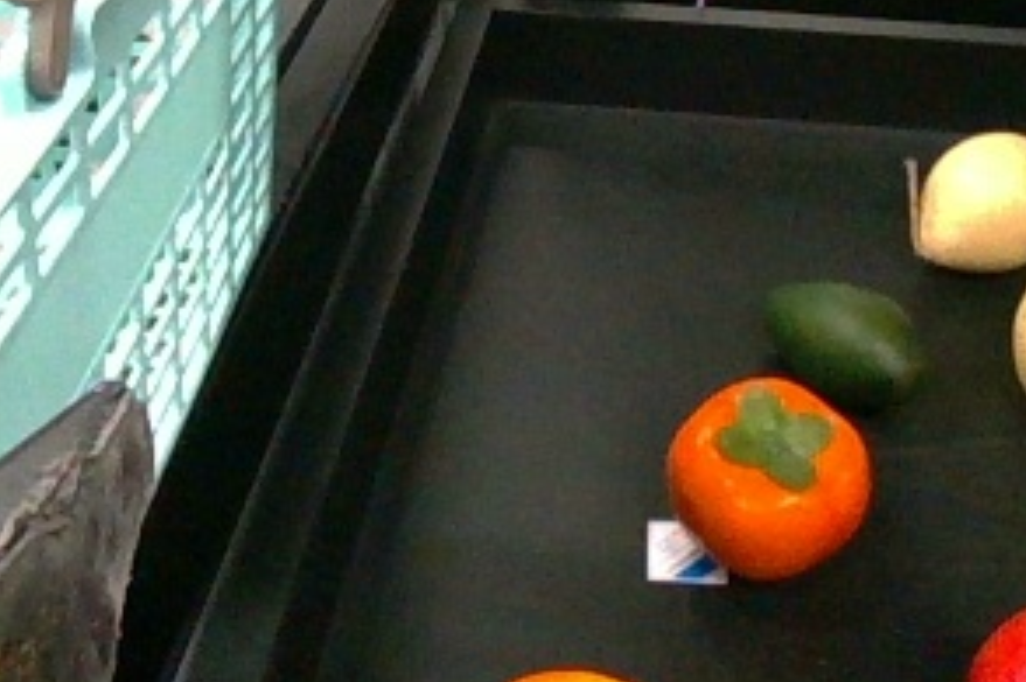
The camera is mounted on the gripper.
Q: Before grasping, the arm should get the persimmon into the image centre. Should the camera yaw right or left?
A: right
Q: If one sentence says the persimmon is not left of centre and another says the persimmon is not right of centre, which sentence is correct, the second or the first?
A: the first
